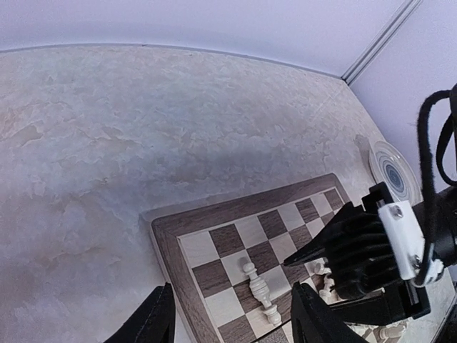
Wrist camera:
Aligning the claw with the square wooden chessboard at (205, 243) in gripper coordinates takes 2.4 centimetres to the left and 7.9 centimetres down.
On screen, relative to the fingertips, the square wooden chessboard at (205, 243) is higher.
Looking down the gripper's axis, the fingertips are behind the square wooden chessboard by 12.0 centimetres.
